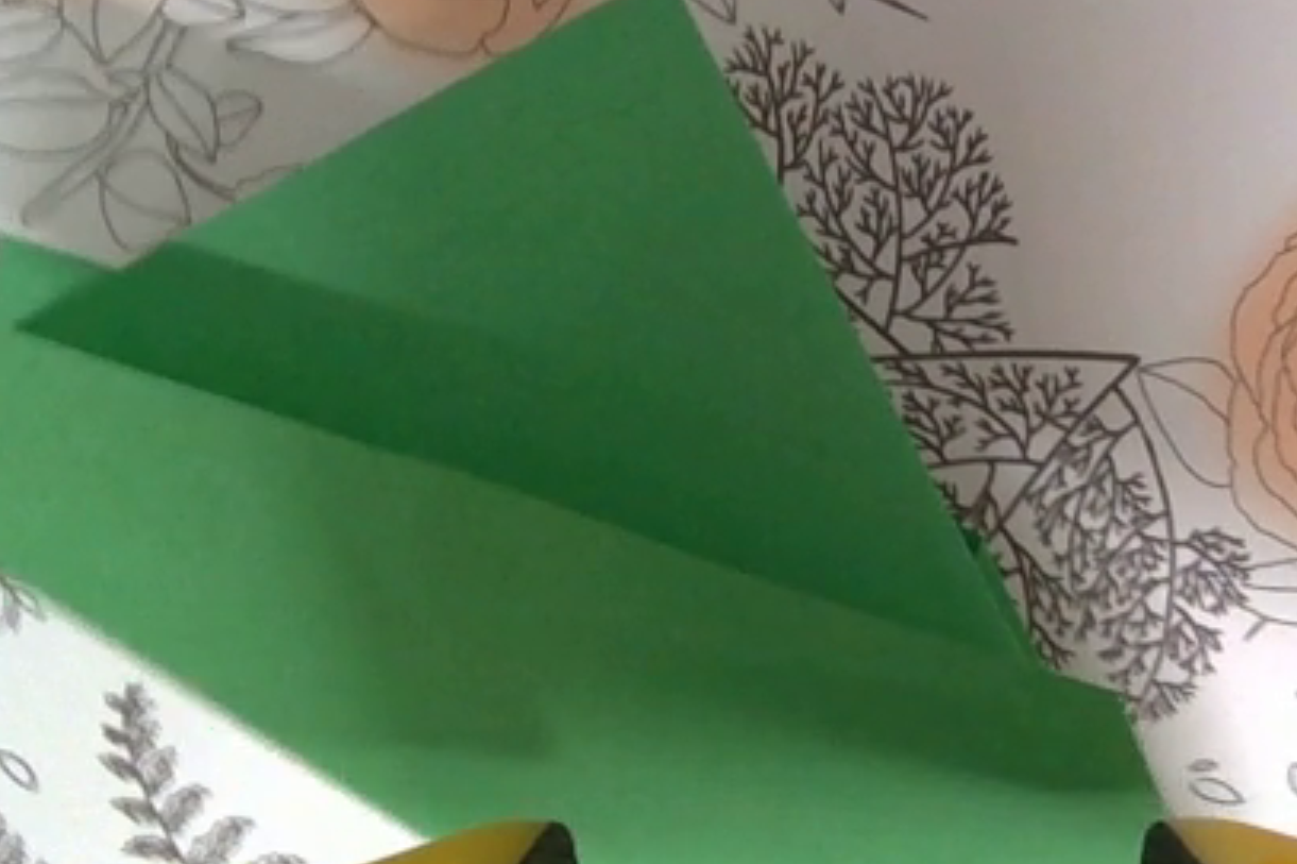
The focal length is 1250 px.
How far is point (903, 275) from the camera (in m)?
0.126
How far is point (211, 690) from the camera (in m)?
0.128
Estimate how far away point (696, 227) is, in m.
0.123
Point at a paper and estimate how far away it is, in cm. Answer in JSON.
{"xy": [607, 457], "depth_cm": 12.7}
